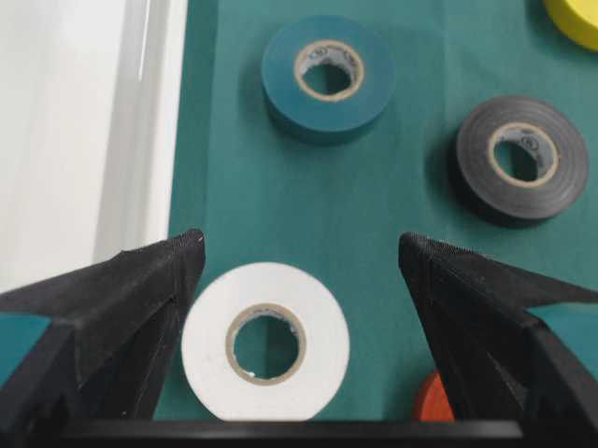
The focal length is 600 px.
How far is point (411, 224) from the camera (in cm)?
31.1
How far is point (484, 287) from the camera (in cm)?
11.3
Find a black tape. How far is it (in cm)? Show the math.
Position in the image: (526, 121)
Edge pixels: (474, 109), (570, 204)
Apparent span = √((570 − 474)² + (204 − 109)²) = 135 px
Real span ≈ 6.9 cm
Distance = focal length × real span ÷ apparent span = 600 × 6.9 ÷ 135 = 30.7 cm
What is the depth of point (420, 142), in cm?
32.7
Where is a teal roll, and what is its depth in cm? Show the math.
Position in the image: (320, 119)
Edge pixels: (267, 47), (381, 111)
Apparent span = √((381 − 267)² + (111 − 47)²) = 131 px
Real span ≈ 7.1 cm
Distance = focal length × real span ÷ apparent span = 600 × 7.1 ÷ 131 = 32.5 cm
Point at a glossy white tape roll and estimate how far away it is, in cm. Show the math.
Position in the image: (256, 289)
Edge pixels: (182, 341), (348, 341)
Apparent span = 348 − 182 = 166 px
Real span ≈ 7.5 cm
Distance = focal length × real span ÷ apparent span = 600 × 7.5 ÷ 166 = 27.1 cm
